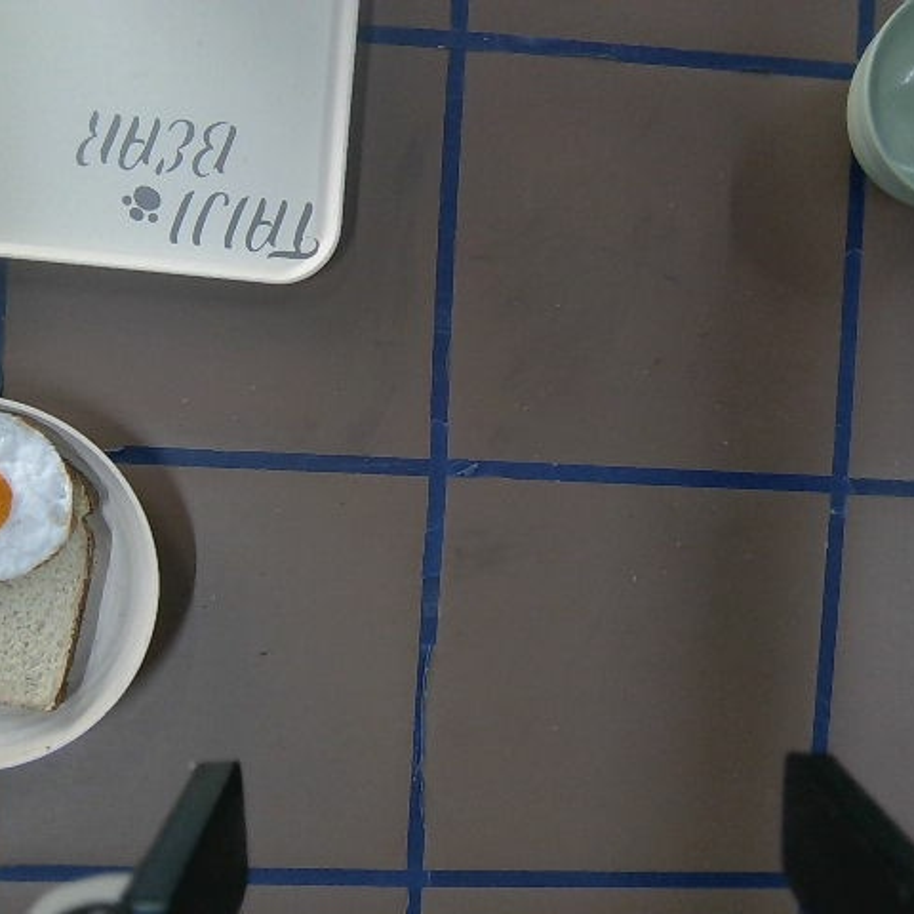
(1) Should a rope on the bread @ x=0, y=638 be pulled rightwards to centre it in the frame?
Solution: yes
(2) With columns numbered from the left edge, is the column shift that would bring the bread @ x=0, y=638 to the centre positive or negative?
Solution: positive
